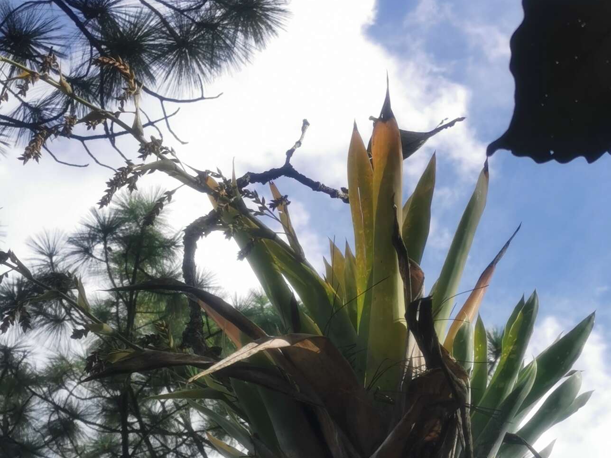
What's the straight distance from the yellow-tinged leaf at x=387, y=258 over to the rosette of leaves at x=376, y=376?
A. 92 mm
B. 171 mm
B.
